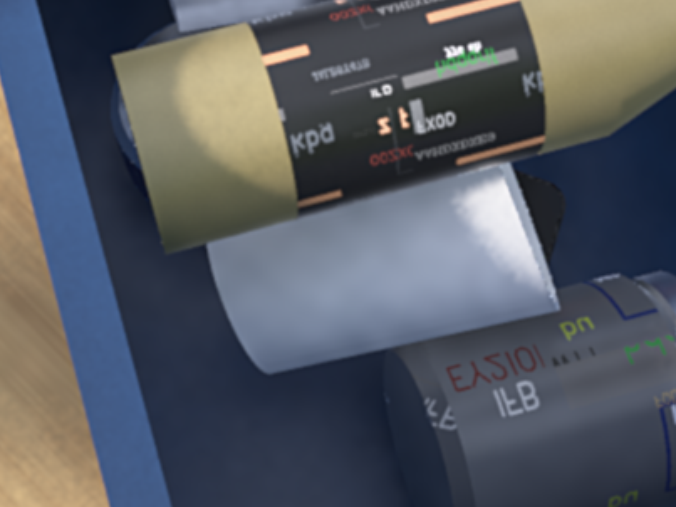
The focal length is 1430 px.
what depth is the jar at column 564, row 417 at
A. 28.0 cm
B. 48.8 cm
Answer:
B. 48.8 cm
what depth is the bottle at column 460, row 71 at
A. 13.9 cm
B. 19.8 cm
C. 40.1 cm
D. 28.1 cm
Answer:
C. 40.1 cm
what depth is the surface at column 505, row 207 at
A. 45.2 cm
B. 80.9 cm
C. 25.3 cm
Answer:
A. 45.2 cm
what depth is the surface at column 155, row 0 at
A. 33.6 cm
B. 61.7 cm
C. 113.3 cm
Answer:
B. 61.7 cm
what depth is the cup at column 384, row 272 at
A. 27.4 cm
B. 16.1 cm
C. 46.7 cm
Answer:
C. 46.7 cm
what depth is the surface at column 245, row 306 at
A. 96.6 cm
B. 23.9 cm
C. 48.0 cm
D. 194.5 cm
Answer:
C. 48.0 cm
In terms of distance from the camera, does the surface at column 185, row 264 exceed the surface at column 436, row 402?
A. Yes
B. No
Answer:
A. Yes
